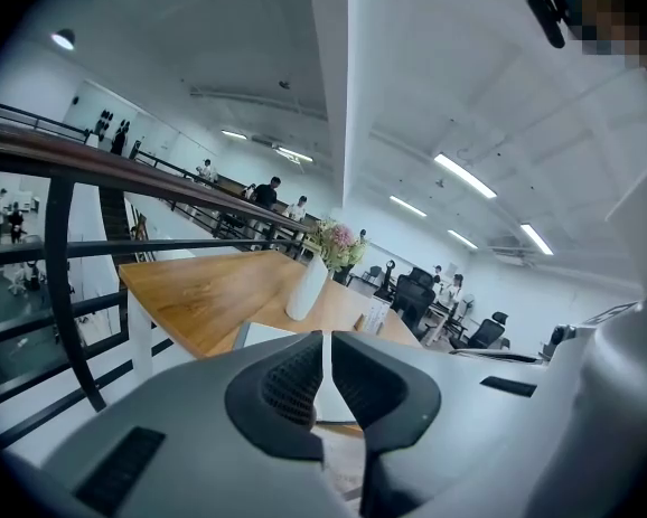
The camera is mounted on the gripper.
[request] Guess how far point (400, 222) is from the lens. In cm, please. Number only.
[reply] 532.9
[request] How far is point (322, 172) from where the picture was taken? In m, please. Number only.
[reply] 5.354
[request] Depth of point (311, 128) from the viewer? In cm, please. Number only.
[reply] 354.1
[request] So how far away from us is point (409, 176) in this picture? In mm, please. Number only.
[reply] 3919
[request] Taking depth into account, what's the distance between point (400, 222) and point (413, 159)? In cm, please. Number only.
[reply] 242.4
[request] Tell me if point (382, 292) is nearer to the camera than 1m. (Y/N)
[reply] N.
